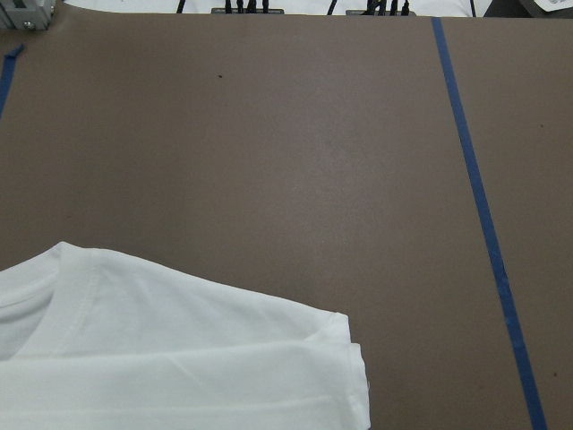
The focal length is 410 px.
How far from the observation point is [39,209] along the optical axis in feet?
1.027

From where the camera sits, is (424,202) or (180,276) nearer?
(180,276)

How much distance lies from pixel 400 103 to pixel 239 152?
15.5cm

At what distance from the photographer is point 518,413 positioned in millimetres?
274

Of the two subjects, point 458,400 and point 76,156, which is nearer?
point 458,400

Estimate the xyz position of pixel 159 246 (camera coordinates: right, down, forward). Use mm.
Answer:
(-95, 25, 306)

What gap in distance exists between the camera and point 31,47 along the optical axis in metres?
0.376

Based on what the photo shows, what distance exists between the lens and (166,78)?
1.221ft

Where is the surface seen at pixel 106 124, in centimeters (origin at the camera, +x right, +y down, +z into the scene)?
(-15.3, -7.5, 34.8)

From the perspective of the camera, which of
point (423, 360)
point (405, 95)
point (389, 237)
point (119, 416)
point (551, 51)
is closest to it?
point (119, 416)

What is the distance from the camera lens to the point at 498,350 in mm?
290

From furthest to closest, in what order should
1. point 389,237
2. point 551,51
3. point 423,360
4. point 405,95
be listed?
point 551,51, point 405,95, point 389,237, point 423,360

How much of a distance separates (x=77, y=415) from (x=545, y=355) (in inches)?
12.41

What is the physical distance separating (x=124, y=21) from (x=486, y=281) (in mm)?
397

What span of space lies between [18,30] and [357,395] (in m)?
0.427

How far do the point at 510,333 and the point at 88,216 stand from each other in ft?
1.058

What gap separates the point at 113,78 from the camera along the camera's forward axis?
368 mm

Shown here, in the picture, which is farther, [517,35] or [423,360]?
[517,35]

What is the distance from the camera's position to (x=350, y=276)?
0.307 m

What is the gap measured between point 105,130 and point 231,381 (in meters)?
0.226

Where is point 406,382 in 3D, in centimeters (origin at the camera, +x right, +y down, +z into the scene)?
(8.0, 11.4, 27.8)

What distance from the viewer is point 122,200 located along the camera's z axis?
32.0cm

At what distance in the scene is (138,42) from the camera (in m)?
0.387
